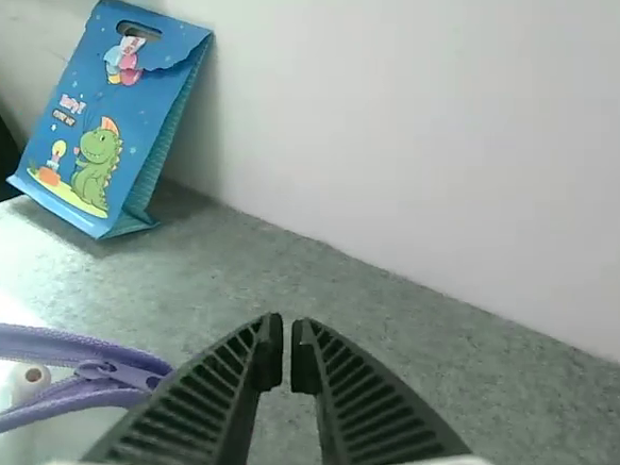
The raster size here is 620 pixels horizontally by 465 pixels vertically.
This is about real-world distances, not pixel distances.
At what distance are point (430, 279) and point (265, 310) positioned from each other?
0.593 feet

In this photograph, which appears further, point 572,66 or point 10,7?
point 10,7

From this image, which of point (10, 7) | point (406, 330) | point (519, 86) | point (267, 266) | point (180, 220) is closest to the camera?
point (519, 86)

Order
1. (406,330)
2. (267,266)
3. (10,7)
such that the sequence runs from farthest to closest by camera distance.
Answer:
(10,7), (267,266), (406,330)

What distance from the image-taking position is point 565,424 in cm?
37.8

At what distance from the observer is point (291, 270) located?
530 millimetres

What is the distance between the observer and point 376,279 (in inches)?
20.62

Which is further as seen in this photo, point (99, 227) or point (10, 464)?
point (99, 227)

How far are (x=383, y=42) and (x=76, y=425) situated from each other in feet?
1.332

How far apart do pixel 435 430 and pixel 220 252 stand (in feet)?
1.585

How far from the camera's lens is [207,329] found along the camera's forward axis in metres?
0.450

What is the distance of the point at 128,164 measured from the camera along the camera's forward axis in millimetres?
548

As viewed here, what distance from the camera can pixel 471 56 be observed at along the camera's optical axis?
1.311 feet

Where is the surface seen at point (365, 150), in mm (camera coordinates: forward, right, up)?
(494, 57, 85)

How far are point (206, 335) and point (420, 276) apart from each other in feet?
0.767

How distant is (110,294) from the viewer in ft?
1.590

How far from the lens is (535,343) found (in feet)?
1.486

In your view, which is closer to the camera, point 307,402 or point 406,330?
point 307,402

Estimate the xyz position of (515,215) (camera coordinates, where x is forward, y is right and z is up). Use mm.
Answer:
(434, 187, 16)

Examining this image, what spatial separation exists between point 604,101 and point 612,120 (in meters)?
0.016

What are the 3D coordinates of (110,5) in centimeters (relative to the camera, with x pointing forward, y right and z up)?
(61.7, -25.3, 28.7)

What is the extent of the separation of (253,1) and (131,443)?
50.1 centimetres

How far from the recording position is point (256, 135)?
567mm
